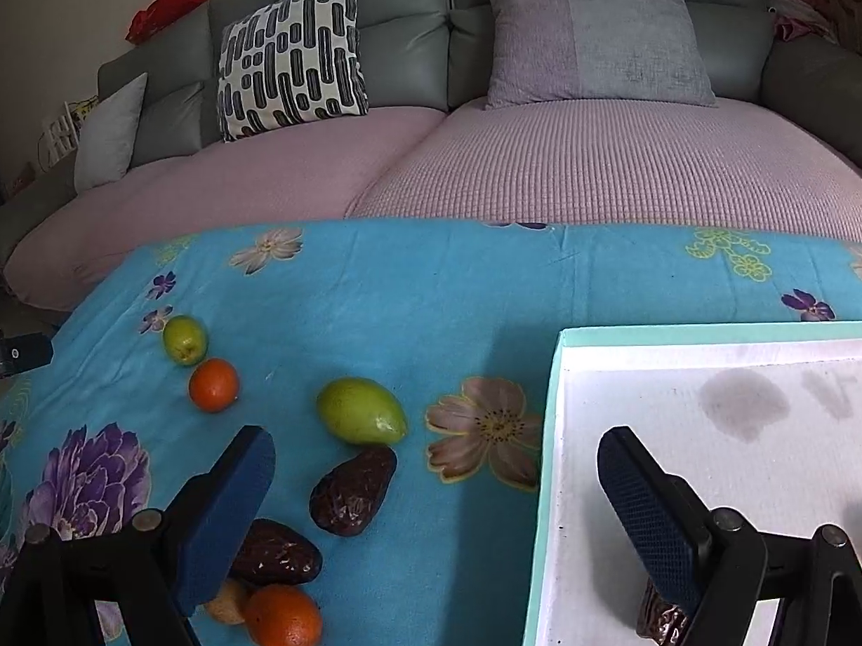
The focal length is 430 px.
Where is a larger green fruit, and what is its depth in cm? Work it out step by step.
Position in the image: (359, 411)
Endpoints: (317, 411), (403, 411)
Span in the image = 403 - 317 = 86 px
Physical span ≈ 4.8 cm
Distance = focal length × physical span / span in the image = 430 × 4.8 / 86 = 24.0 cm
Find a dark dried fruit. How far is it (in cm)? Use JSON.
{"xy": [347, 496], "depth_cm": 18.1}
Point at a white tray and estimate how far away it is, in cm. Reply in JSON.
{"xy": [714, 386], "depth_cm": 20.7}
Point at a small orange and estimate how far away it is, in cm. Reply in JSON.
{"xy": [281, 616], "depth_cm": 14.0}
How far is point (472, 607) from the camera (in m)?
0.154
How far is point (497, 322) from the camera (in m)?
0.288
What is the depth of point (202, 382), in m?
0.263
